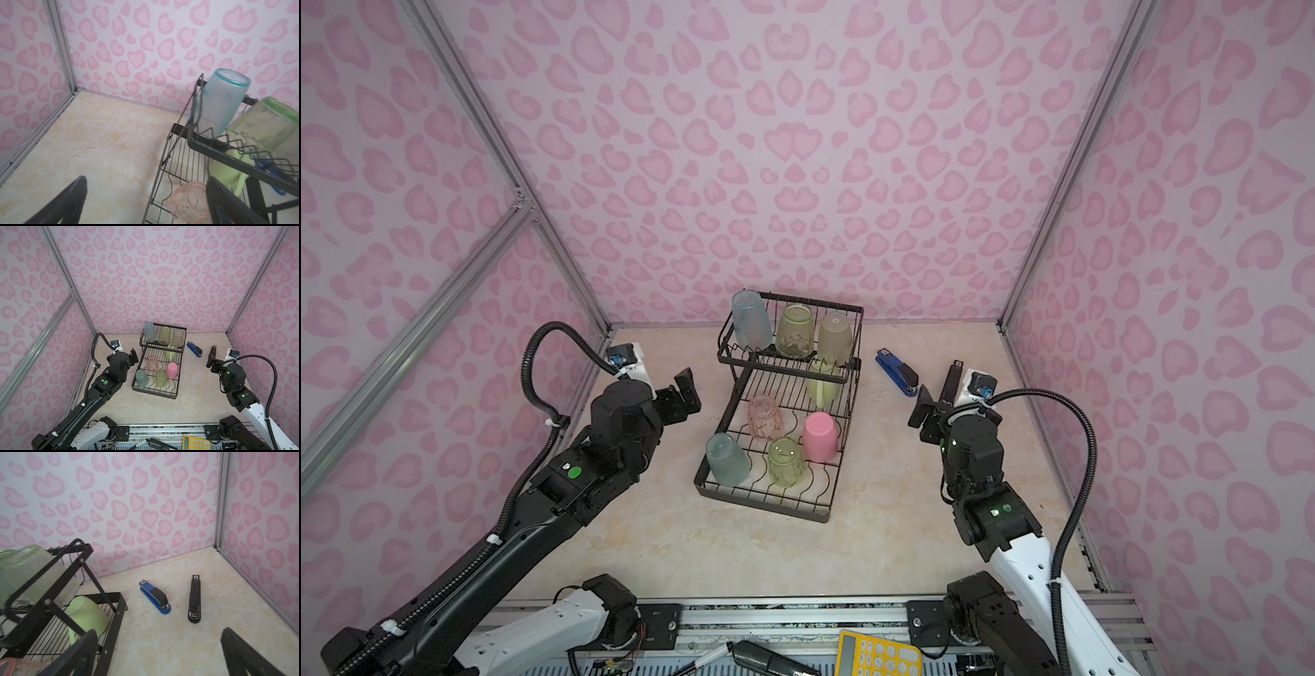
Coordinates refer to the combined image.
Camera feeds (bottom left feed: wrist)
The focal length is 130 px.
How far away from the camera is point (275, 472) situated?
11.40 inches

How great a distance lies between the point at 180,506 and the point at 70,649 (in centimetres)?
53.3

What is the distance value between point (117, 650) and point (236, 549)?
1.811 feet

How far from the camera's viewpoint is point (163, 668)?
29.4 cm

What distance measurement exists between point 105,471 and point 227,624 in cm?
57.6

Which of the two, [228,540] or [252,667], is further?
[228,540]

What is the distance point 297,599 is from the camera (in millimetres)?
302

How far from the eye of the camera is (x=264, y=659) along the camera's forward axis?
0.06 metres

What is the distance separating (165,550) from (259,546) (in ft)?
1.18

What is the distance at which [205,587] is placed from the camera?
424mm

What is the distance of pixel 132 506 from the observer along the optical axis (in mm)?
494

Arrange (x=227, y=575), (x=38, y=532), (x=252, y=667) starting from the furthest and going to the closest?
(x=38, y=532) → (x=227, y=575) → (x=252, y=667)

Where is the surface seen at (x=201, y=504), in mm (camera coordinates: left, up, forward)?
(-217, 232, 505)

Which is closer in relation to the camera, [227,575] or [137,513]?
[227,575]

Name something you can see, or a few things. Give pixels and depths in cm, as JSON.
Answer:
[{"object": "black stapler", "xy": [194, 599], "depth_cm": 33.2}]

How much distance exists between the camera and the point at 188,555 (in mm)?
581

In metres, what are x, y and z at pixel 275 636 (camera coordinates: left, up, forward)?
(-0.298, -0.160, 0.273)

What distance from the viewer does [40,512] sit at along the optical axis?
0.49m
